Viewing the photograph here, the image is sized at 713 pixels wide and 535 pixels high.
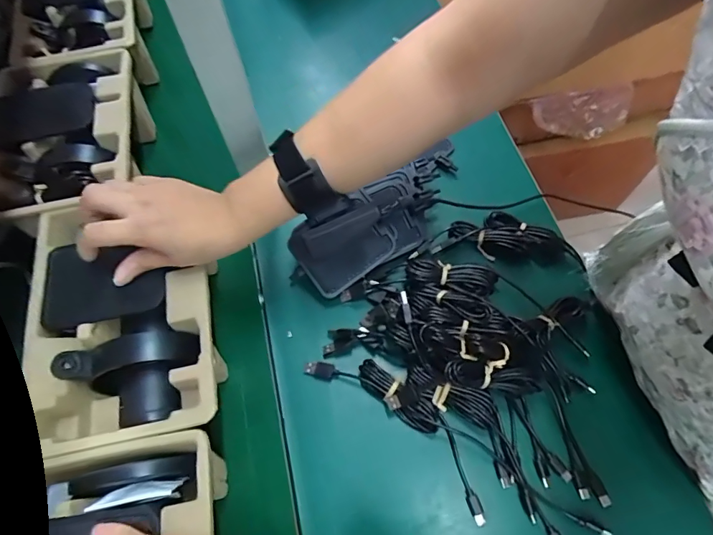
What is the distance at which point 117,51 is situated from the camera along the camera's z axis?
20.33 inches

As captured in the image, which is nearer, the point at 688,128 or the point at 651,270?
the point at 688,128

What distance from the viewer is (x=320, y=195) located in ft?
1.136

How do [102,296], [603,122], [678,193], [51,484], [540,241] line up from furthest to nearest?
[603,122]
[540,241]
[102,296]
[51,484]
[678,193]

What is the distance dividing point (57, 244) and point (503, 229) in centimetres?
44.4

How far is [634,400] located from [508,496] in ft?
0.509

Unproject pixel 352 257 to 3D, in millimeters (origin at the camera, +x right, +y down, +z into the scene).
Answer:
(-4, -11, 484)

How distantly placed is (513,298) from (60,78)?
55.8 cm

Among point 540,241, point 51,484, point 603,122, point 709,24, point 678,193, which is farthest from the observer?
point 603,122

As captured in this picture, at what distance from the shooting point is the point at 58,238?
40.0cm

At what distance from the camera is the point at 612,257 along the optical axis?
1.239ft

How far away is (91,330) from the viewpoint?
14.13 inches

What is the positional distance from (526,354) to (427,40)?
28.0 cm

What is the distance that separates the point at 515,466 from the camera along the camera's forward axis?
39.2cm

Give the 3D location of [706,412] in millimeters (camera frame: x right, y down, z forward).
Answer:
(242, 100, 300)

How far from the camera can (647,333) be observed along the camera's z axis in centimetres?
33.7

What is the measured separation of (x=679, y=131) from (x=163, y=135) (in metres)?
0.651

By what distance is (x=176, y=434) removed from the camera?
0.326 m

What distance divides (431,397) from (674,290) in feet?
0.692

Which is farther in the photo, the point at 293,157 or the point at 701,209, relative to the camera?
the point at 293,157

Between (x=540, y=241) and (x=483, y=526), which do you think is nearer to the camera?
(x=483, y=526)

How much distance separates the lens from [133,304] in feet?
1.204

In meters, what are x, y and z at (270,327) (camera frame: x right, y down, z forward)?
(-0.095, 0.067, 0.484)
